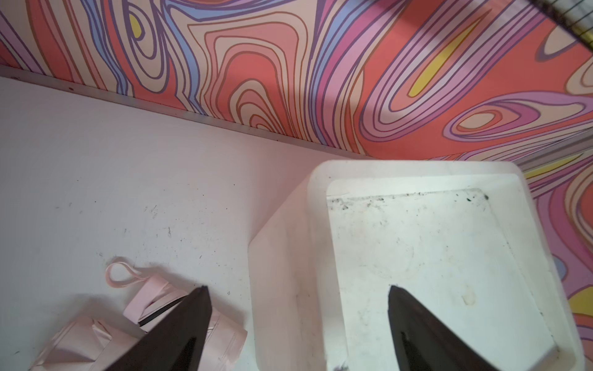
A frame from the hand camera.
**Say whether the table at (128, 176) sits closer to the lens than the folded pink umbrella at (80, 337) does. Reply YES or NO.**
NO.

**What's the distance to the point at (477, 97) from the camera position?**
About 0.419 metres from the camera.

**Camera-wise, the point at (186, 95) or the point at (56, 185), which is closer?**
Should be the point at (56, 185).

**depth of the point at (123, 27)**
Close to 0.307 metres.

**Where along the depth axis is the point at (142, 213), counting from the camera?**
0.331 metres from the camera.

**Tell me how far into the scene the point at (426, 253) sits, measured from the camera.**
It's 0.190 metres away.

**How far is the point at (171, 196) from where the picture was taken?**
About 0.355 metres from the camera.

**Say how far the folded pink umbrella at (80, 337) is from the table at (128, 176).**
Approximately 0.207 metres.

